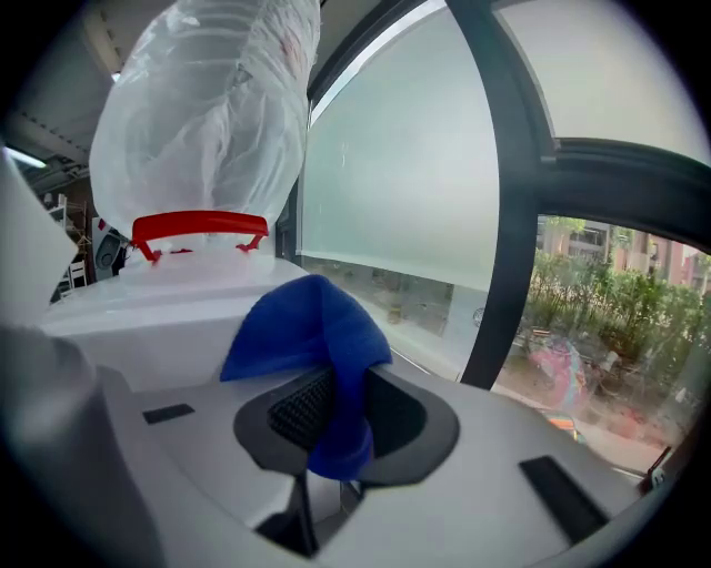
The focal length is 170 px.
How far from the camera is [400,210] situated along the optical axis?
63.5cm

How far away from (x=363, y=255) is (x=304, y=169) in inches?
49.77

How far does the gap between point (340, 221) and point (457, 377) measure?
99.7 cm

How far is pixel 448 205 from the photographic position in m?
0.470

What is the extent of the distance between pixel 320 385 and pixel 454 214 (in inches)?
22.34

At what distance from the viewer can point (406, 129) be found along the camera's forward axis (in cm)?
52.8

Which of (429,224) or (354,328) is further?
(429,224)

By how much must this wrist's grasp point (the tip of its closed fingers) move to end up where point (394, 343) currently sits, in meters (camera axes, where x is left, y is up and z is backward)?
(-0.210, -0.253, -0.685)

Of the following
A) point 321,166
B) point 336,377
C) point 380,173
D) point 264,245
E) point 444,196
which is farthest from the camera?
point 264,245

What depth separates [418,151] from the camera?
1.684 ft

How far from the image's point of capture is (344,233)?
984mm

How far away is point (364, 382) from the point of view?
93 millimetres

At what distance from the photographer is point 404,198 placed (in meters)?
0.608

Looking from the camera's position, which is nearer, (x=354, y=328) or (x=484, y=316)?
(x=354, y=328)

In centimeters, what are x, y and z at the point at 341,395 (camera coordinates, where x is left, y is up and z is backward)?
(0.8, -7.1, -9.3)

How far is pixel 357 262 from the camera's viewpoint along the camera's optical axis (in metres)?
0.905

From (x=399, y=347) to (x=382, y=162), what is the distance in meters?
0.863

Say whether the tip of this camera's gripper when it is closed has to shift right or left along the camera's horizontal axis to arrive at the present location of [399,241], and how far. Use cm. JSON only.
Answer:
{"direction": "right", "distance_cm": 19.2}

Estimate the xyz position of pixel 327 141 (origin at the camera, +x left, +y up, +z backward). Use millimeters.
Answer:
(203, 1066, -1045)

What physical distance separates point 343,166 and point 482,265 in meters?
0.940

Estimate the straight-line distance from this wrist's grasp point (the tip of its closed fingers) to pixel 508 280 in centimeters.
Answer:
35.2

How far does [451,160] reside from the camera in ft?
1.387

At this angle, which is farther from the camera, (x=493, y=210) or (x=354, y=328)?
(x=493, y=210)

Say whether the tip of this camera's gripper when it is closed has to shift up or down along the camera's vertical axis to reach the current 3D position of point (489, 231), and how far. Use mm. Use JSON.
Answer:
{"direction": "up", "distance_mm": 190}

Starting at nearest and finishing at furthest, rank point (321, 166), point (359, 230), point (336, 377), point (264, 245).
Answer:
point (336, 377), point (359, 230), point (321, 166), point (264, 245)

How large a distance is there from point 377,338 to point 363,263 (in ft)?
2.518

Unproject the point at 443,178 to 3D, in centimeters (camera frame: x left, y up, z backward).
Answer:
(-29.4, 34.1, -46.1)
